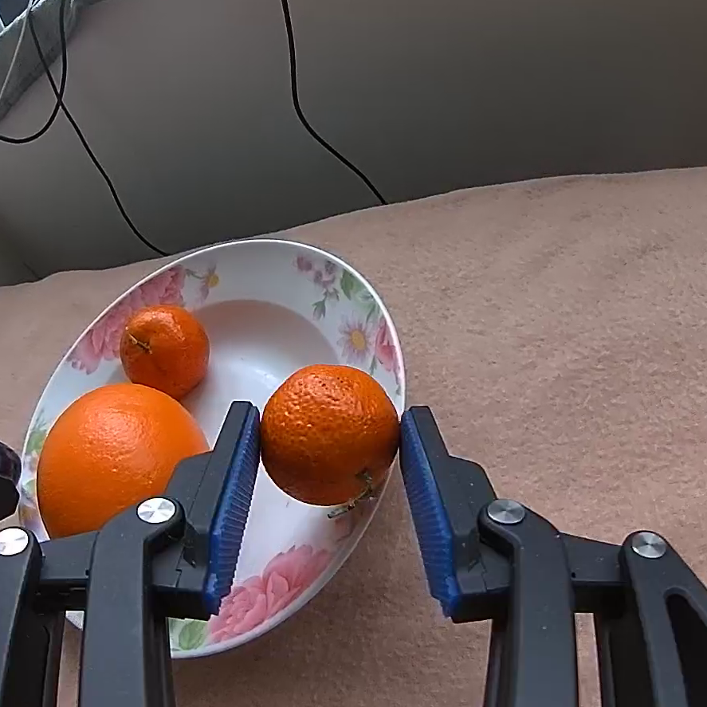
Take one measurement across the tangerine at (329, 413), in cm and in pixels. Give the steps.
Real size: about 3.5 cm
Edge pixels: (329, 364), (329, 505)
Apparent size = 505 - 364 = 141 px
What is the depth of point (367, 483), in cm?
11.4
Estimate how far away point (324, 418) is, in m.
0.11
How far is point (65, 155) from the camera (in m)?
0.43
